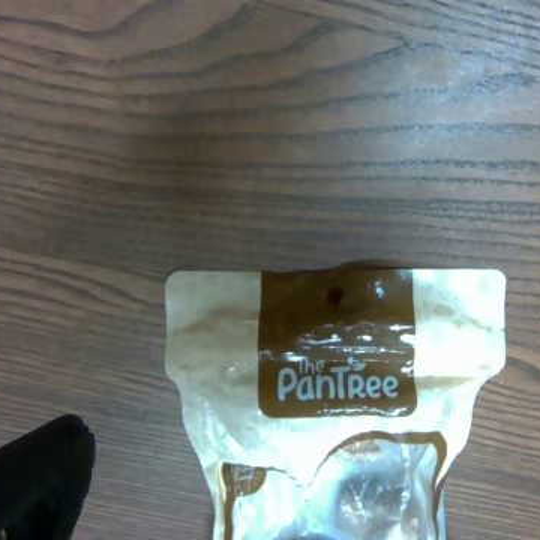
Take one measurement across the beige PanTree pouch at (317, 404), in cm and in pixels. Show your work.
Real span: about 13.7 cm
Endpoints: (183, 404), (473, 404)
Span in pixels = 473 - 183 = 290 px
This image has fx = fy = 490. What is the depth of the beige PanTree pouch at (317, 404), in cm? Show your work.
Depth = focal length * real span / span in pixels = 490 * 13.7 / 290 = 23.1 cm
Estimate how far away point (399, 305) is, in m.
0.218
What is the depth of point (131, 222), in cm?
21.8
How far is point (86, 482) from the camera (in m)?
0.094
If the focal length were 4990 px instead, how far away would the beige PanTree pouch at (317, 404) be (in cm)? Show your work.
Depth = focal length * real span / span in pixels = 4990 * 13.7 / 290 = 235.7 cm
